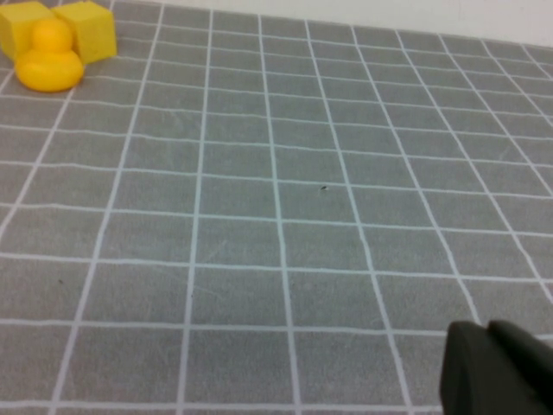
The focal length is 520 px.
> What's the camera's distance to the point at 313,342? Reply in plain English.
Depth: 26.2 cm.
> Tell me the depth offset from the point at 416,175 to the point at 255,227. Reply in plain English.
Around -7.2 cm, I think.
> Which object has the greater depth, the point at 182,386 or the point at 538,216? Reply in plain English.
The point at 538,216 sits farther back.
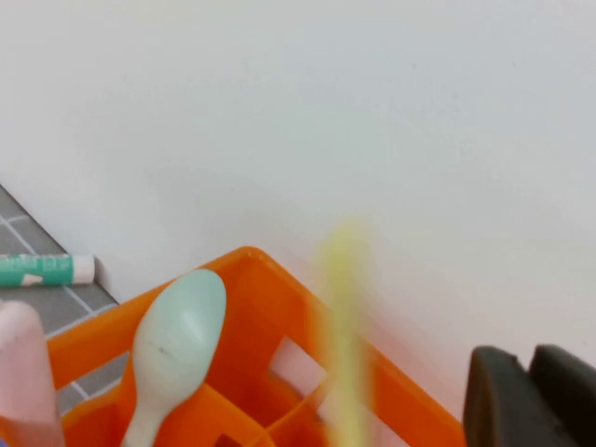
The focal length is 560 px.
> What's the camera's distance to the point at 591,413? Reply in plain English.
Depth: 9.3 cm.
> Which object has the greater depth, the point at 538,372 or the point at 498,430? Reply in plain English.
The point at 538,372 sits farther back.
